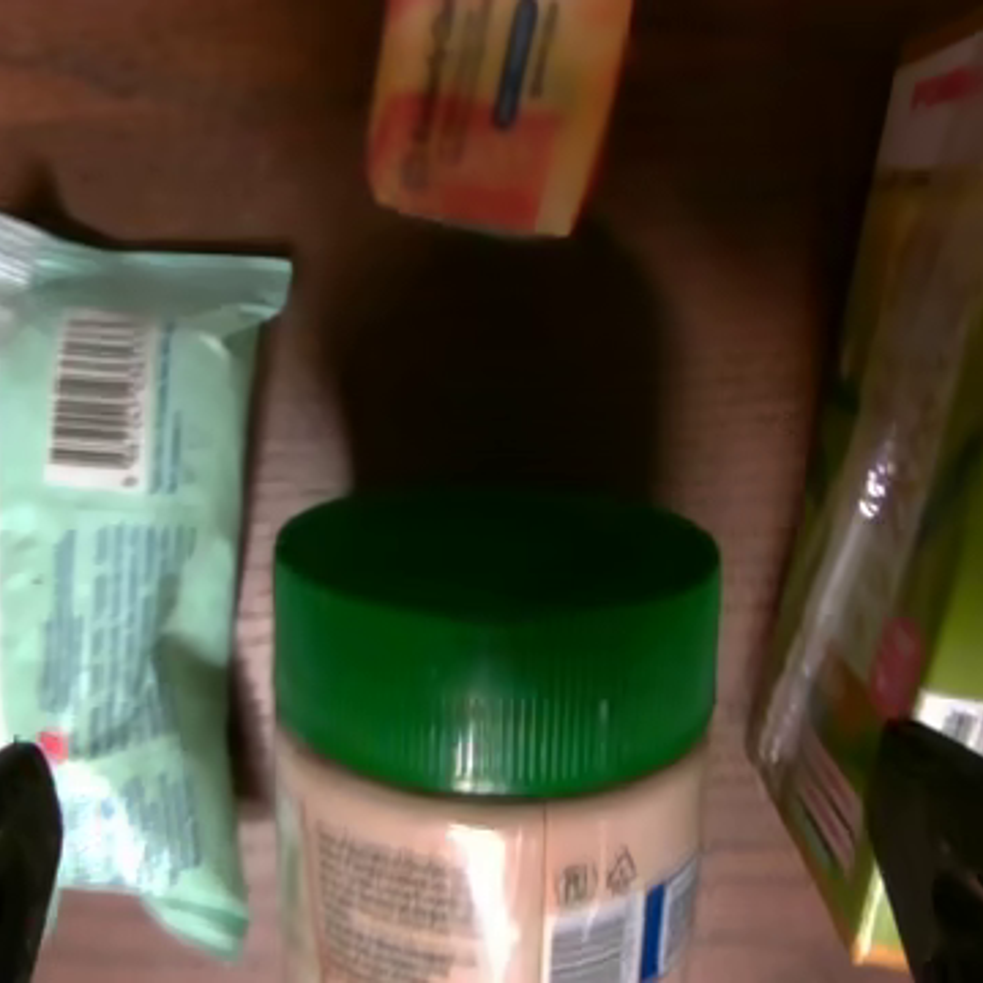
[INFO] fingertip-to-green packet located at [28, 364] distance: 4 in
